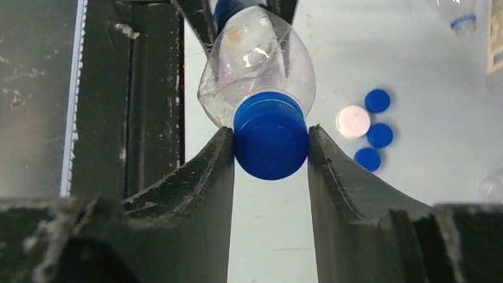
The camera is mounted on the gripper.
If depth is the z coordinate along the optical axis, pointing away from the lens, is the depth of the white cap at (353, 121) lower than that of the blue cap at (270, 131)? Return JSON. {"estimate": "no"}
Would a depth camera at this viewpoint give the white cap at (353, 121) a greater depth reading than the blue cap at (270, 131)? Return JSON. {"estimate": "yes"}
